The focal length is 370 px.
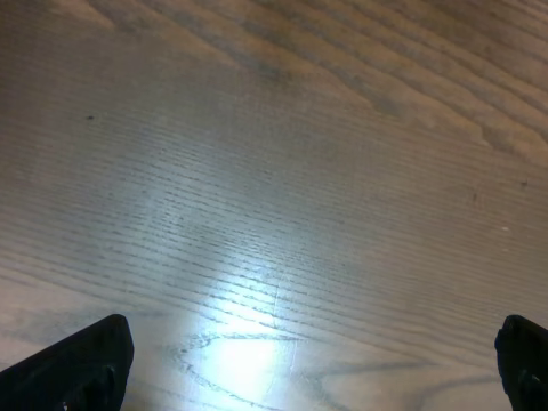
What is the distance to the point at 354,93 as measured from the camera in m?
0.236

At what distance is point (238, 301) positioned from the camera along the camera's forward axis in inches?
11.06

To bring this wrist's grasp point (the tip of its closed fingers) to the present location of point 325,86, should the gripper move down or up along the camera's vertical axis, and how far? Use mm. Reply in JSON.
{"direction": "up", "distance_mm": 110}

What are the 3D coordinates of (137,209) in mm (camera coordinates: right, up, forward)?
(-91, -3, 260)

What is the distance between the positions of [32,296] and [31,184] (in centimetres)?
8.3

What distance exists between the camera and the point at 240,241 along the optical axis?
266 millimetres

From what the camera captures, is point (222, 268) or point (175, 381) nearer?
point (222, 268)

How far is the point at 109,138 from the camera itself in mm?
246

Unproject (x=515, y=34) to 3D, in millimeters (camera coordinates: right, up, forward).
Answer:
(156, 110, 223)

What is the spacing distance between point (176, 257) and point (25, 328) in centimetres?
12.4

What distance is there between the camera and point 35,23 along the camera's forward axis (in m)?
0.227

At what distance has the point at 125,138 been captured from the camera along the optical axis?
0.806ft

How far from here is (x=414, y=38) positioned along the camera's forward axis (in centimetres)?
22.5

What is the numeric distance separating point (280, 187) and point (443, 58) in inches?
5.34

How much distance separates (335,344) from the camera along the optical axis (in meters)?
0.293

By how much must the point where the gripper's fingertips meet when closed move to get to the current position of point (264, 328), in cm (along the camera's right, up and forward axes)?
(-1.6, -6.1, 19.3)

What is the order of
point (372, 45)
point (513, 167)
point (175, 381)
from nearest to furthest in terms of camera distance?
point (372, 45) < point (513, 167) < point (175, 381)

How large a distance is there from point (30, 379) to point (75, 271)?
0.227 m

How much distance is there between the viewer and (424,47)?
8.93 inches

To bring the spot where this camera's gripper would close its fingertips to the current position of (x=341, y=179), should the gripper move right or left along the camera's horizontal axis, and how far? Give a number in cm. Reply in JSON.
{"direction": "right", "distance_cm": 3.8}

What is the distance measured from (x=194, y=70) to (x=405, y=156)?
0.148 m

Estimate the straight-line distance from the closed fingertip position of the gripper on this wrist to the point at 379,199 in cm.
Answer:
17.9

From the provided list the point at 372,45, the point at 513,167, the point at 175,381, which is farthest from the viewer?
the point at 175,381

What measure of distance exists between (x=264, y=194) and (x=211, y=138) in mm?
50

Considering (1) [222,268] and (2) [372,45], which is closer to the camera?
(2) [372,45]

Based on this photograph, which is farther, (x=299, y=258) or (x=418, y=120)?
(x=299, y=258)

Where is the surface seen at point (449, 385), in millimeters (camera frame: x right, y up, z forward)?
(152, -157, 307)
